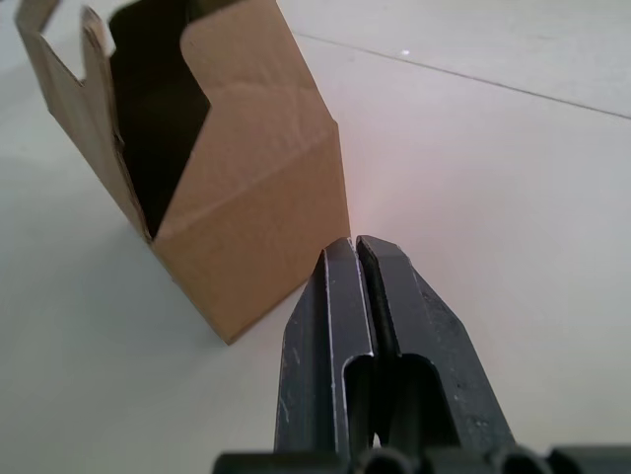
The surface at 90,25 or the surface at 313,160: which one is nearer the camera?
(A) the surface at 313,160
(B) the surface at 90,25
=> (B)
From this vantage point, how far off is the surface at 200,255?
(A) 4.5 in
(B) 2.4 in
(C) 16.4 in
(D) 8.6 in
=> (A)
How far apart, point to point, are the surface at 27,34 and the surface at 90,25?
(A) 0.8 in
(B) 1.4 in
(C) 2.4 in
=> (C)
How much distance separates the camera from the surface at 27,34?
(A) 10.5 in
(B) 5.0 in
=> (B)
